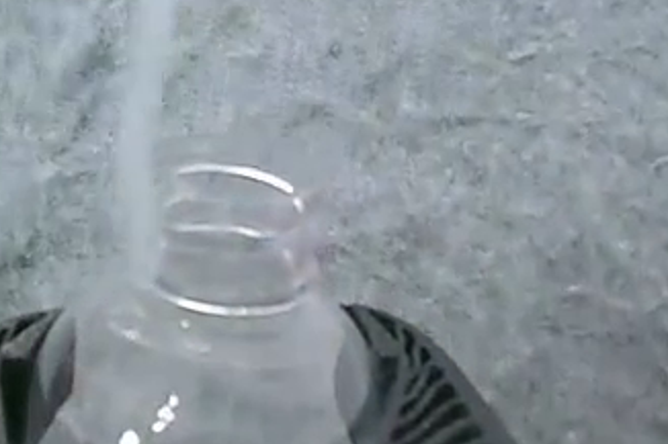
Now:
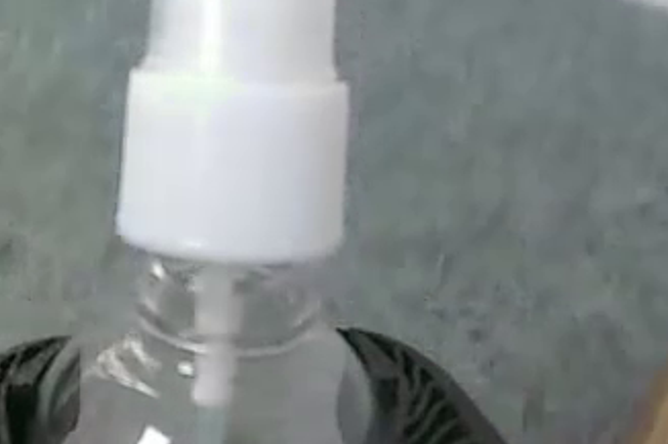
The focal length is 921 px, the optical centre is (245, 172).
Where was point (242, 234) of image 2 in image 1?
moved
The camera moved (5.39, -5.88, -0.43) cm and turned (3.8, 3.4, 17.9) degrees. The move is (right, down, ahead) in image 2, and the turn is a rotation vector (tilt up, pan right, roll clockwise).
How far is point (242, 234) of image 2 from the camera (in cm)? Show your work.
In image 1: it moved, so can't triangulate
Depth ~ 10.0 cm
